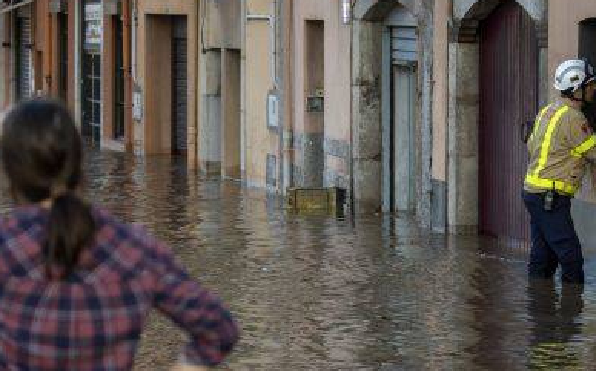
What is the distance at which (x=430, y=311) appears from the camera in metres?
14.2

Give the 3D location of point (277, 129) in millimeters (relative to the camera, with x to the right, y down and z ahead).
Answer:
(-238, -646, 25157)

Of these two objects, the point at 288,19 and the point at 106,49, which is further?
the point at 106,49

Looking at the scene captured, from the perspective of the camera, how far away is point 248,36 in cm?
2666

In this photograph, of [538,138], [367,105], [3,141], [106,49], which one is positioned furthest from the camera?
[106,49]

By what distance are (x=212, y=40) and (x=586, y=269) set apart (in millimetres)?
12983

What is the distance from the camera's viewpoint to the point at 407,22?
70.3ft

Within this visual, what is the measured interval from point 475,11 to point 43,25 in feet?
67.8

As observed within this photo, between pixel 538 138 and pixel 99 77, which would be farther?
pixel 99 77

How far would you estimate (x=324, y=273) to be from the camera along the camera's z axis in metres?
16.6

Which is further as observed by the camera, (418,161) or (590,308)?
(418,161)

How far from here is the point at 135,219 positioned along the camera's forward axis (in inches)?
839

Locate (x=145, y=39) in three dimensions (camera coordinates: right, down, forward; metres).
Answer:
(-2.17, -2.09, 31.16)

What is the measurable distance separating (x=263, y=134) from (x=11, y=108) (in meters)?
21.2

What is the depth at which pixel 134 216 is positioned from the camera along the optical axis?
21646 mm

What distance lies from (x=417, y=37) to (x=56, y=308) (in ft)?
54.1

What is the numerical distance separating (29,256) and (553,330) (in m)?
8.79

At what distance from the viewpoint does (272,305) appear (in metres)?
14.6

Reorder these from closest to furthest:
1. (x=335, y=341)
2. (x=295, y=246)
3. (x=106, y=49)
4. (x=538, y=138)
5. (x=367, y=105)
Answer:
(x=335, y=341), (x=538, y=138), (x=295, y=246), (x=367, y=105), (x=106, y=49)

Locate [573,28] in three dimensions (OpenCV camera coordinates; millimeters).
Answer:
(2080, -1189, 16386)

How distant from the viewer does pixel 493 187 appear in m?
19.1

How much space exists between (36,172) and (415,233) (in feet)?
49.5

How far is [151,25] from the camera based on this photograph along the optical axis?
1229 inches
